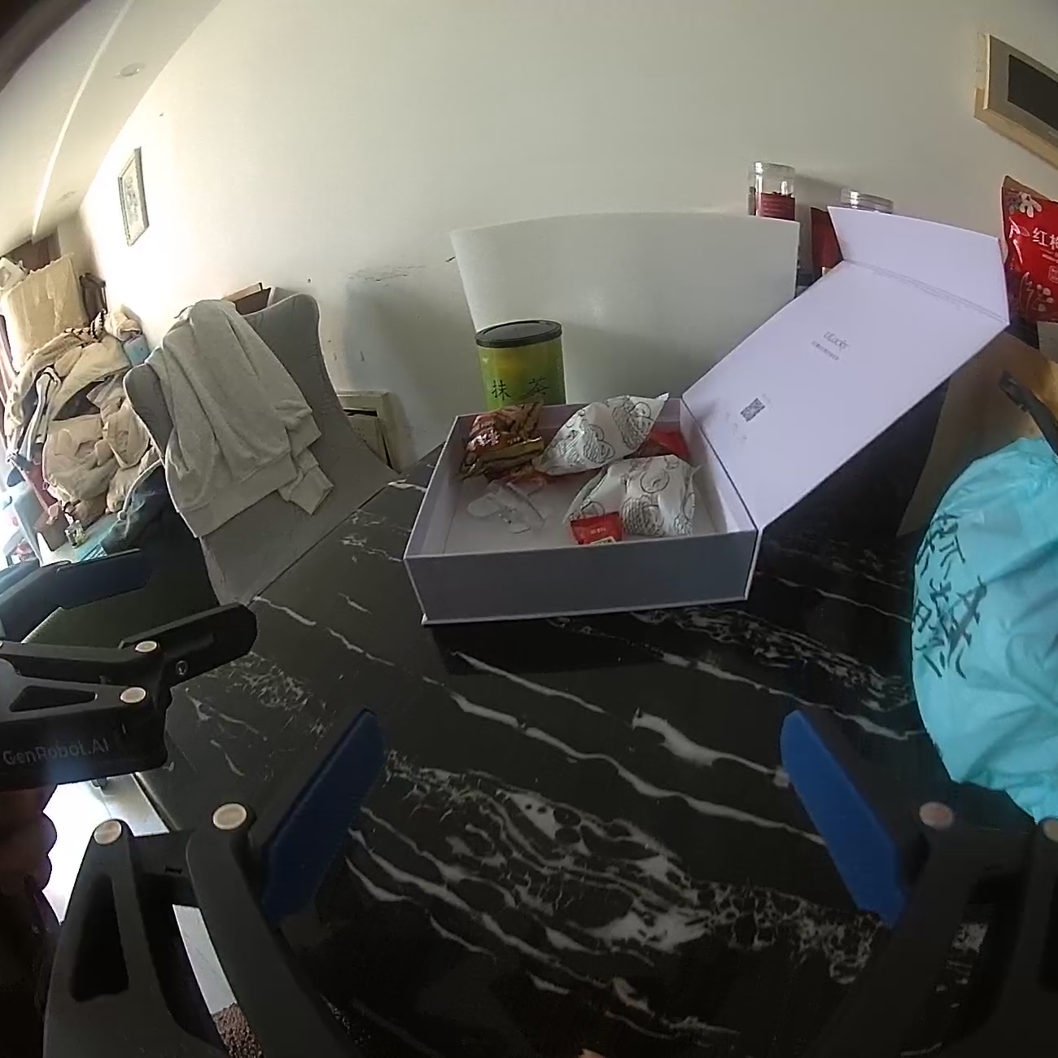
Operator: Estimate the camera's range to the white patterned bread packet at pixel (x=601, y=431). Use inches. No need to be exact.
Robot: 15 in
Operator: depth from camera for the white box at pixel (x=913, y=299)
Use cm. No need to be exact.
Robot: 26 cm
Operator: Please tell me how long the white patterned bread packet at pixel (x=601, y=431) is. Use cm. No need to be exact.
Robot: 10 cm
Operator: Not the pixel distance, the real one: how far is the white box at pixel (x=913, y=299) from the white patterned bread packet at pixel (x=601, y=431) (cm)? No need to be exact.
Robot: 27 cm
